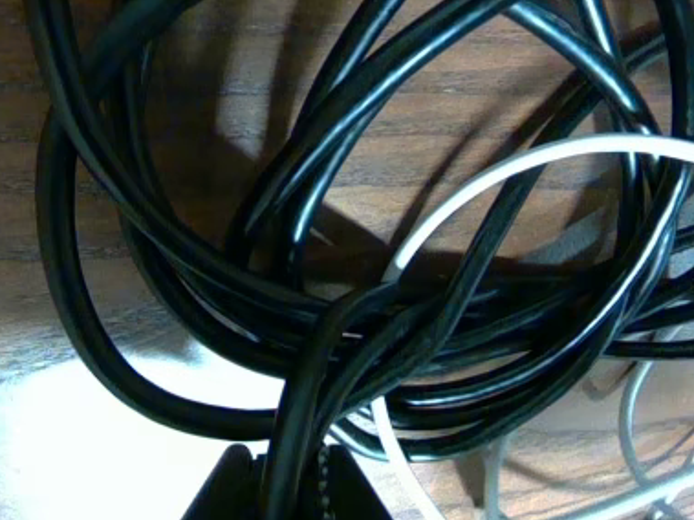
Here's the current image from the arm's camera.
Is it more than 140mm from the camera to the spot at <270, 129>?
no
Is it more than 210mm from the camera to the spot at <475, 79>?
no
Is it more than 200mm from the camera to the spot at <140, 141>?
no
